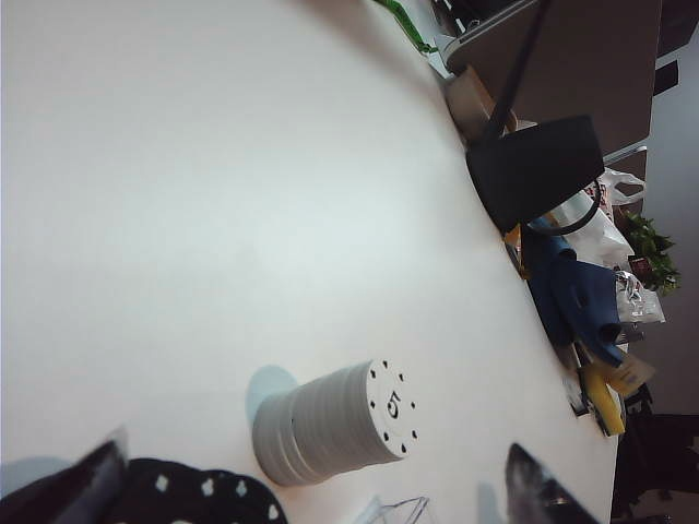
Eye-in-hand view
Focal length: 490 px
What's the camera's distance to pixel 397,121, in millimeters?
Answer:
around 523 millimeters
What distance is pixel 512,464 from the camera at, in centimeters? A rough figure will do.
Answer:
around 43 centimeters
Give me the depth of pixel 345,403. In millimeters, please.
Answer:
around 179 millimeters
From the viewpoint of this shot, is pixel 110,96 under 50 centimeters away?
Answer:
yes
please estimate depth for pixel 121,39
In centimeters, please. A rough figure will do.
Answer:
around 22 centimeters
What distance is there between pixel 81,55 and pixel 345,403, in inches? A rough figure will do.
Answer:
around 7 inches
